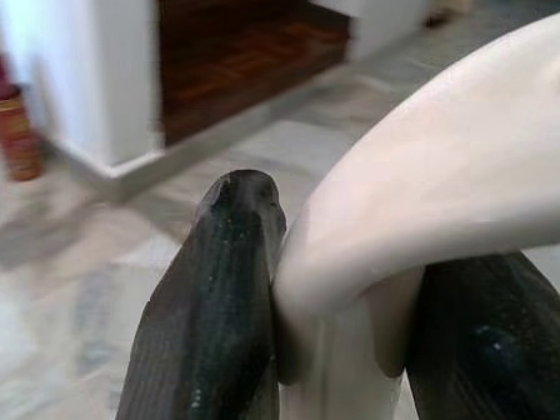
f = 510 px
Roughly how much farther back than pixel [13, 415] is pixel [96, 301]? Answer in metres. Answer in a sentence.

Relative to the camera, pixel [96, 301] is deeper than pixel [13, 415] by 0.161 metres.

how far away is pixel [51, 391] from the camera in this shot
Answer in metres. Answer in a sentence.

The camera is separated from pixel [51, 391] by 0.864 metres.

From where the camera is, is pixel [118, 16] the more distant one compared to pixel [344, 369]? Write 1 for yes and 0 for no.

1

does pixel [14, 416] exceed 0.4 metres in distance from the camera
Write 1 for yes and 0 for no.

1

